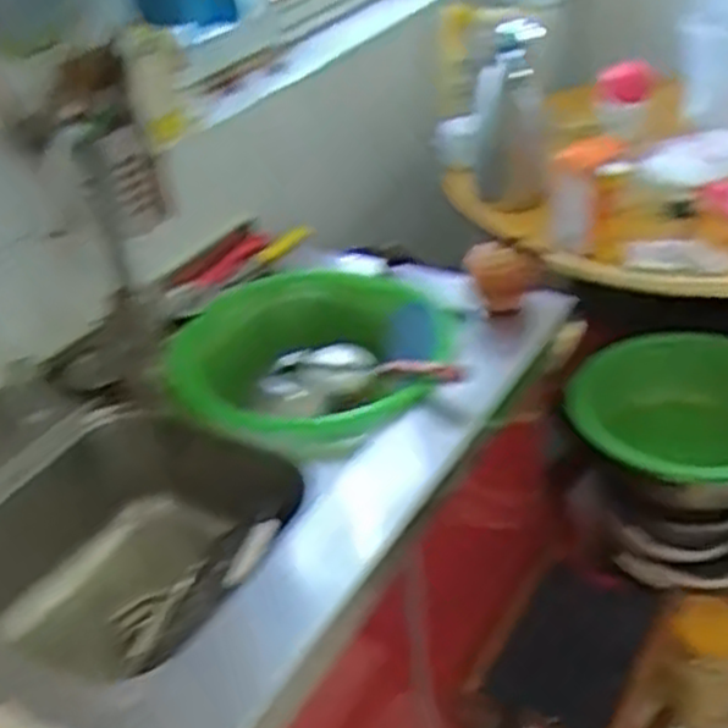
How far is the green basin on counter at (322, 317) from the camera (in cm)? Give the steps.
Edge pixels: (161, 358), (451, 358)
Real size ≈ 38.7 cm
Size in the image = 451 - 161 = 290 px
Focal length ≈ 940 px
Depth = focal length × real size / size in the image = 940 × 38.7 / 290 = 125.4 cm
